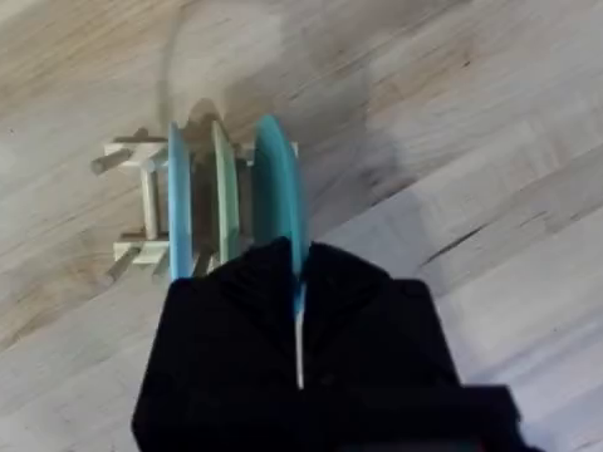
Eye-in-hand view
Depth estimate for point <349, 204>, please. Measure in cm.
Point <349, 204> sits about 33.6 cm away.

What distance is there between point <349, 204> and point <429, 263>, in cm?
Straight line: 7.8 cm.

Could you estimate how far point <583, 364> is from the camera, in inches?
Depth: 15.3 in.

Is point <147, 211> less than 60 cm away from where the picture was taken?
Yes.

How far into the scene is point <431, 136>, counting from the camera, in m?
0.330 m.

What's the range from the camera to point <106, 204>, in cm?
Maybe 32.0 cm.

